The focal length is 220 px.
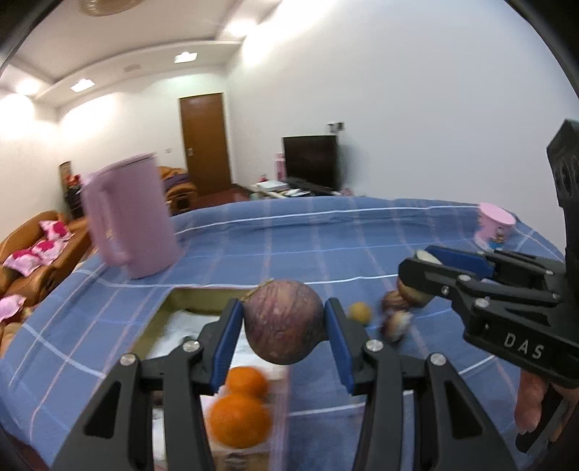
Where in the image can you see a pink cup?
[493, 226]

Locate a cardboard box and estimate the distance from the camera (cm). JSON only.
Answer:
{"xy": [170, 300], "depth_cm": 23.7}

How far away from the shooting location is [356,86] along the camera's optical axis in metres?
1.228

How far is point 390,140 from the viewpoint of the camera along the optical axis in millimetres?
1193

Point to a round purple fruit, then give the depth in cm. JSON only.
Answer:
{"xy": [284, 321], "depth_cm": 10.4}

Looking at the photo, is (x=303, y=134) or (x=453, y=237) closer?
(x=453, y=237)

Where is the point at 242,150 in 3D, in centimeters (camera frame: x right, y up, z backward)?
(-70.5, 169.0, -356.9)

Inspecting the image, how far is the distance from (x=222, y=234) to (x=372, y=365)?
416 mm

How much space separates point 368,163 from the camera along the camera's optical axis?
1432 mm

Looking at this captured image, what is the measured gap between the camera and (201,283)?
325 millimetres

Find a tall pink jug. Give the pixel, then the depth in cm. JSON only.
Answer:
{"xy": [129, 220], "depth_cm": 30.8}

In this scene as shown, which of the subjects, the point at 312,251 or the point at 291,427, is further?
the point at 312,251

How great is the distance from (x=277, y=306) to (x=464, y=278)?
0.102m

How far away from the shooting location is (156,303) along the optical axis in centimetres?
27.9

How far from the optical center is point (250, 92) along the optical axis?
268.0 cm

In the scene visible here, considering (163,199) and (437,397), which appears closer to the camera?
(437,397)

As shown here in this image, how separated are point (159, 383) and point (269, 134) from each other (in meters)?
2.962

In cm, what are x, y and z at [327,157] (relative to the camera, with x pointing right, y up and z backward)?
(34.6, 70.5, -159.9)

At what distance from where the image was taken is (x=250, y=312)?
0.368ft

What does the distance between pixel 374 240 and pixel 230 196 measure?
12.577ft

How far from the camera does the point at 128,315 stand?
0.255 meters
